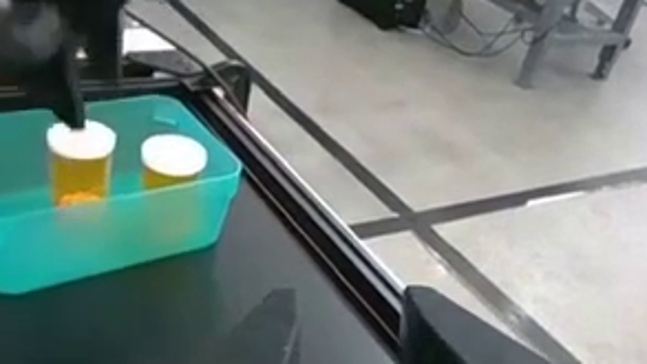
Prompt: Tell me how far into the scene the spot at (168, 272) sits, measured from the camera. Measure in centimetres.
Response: Roughly 50.0 centimetres.

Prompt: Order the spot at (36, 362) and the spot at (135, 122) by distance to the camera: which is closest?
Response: The closer one is the spot at (36, 362).

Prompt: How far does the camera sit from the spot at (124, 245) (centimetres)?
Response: Depth: 47.8 centimetres.

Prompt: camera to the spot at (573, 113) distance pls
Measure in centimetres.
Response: 311.0 centimetres.

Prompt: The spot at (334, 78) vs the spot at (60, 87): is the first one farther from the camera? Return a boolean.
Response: true

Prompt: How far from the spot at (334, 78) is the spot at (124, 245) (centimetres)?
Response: Roughly 249.4 centimetres.

